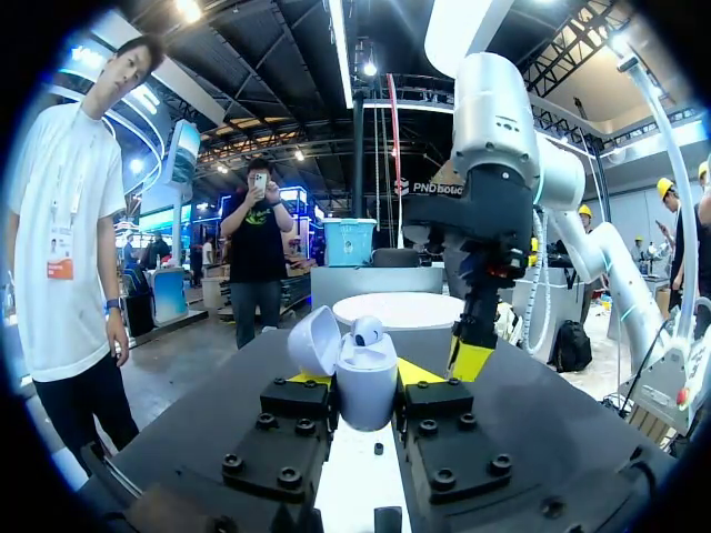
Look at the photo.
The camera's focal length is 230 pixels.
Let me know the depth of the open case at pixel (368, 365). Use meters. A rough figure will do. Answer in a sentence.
In this image, the depth of the open case at pixel (368, 365) is roughly 0.09 m.
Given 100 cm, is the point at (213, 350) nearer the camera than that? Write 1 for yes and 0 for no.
0
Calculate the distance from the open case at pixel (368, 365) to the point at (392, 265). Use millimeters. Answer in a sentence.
The direct distance between the open case at pixel (368, 365) and the point at (392, 265) works out to 1324 mm.
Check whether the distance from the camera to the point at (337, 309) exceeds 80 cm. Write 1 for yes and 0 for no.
1
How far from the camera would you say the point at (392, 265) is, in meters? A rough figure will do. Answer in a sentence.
Along the camera's viewing axis, the point at (392, 265) is 1.40 m out.
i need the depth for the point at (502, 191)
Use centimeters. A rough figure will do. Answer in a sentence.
From where the picture was taken, the point at (502, 191) is about 16 cm away.
